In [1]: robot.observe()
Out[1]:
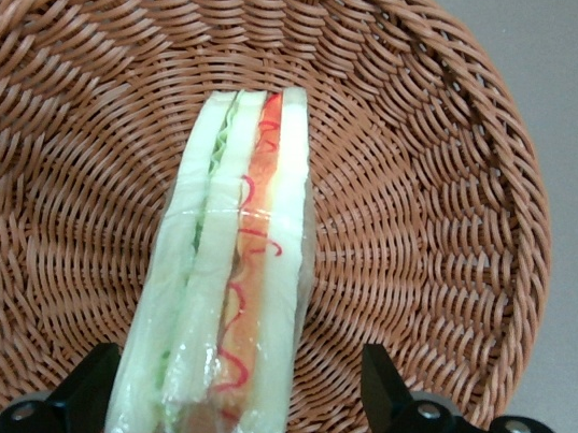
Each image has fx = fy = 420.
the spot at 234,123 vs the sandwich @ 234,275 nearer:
sandwich @ 234,275
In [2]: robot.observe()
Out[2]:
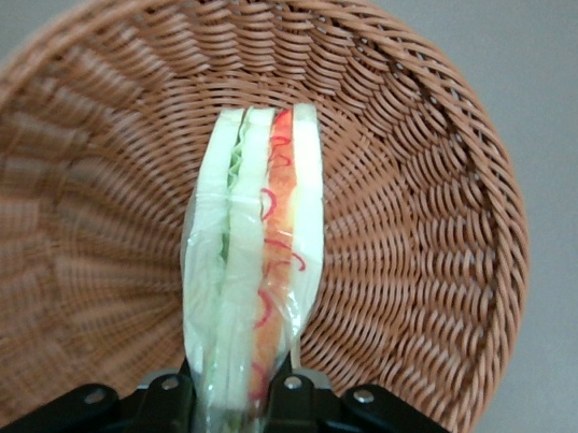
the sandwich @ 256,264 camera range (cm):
15.0
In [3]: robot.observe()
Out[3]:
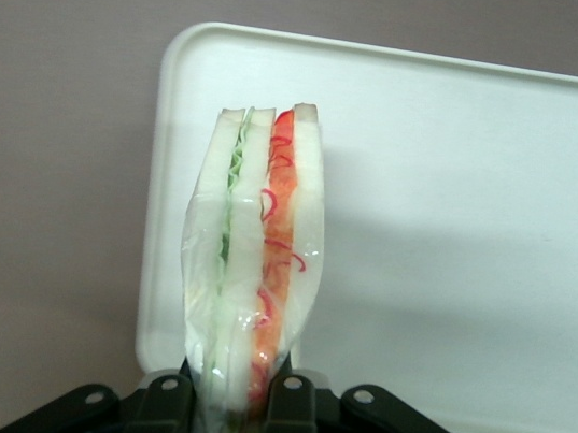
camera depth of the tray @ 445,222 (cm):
29.5
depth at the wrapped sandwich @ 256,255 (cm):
14.2
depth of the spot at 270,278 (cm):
13.8
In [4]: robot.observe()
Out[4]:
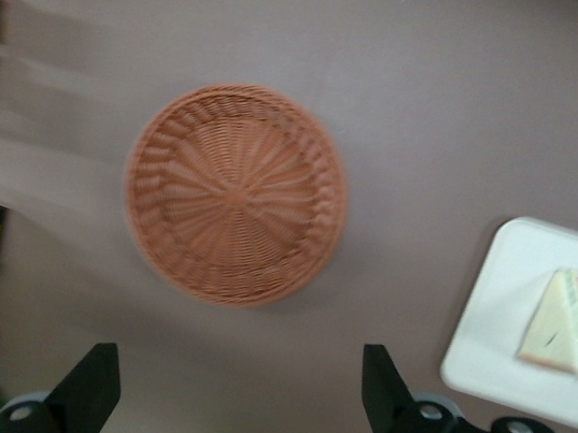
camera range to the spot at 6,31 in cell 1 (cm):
16.4
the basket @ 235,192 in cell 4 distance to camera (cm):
58.6
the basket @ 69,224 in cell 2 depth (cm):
23.8
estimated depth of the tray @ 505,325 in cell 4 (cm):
60.4
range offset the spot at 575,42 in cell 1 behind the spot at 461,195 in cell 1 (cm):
3.3
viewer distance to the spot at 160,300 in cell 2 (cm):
24.7
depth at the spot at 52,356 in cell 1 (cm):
22.3
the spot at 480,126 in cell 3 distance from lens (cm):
28.4
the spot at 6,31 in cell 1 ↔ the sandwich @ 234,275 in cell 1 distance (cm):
13.8
